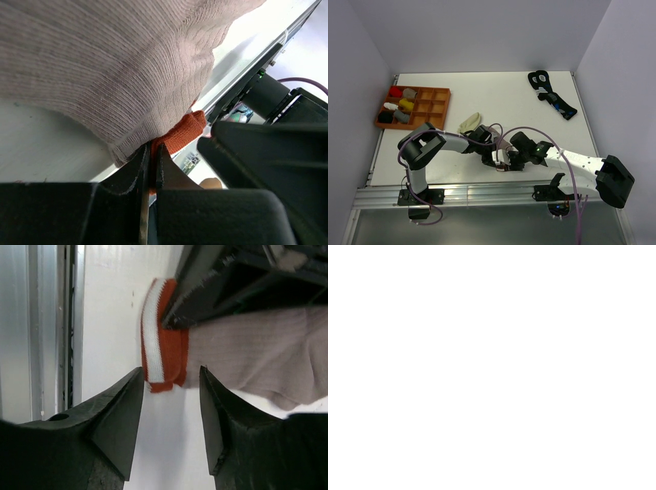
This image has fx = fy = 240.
What's the distance to the metal rail at (34,308) from the camera position in centimeters? Tell me briefly.
Answer: Roughly 16.0 cm from the viewpoint.
Tell me the sideways offset of the metal rail at (34,308) relative to the end effector. Answer in centimeters. Tell me briefly.
Answer: 9.3 cm left or so.
